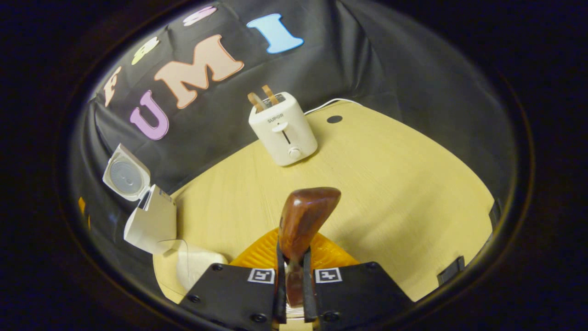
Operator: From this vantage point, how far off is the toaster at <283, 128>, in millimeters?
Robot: 321 millimeters
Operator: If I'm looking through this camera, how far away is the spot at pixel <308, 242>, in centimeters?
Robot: 8.9 centimeters
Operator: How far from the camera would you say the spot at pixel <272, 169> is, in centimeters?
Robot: 42.5 centimeters
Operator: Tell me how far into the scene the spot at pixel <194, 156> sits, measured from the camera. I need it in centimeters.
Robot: 70.0 centimeters
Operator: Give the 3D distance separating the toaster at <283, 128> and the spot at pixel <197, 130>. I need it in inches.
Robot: 22.4 inches
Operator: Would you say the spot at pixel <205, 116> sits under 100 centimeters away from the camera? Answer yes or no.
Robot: Yes
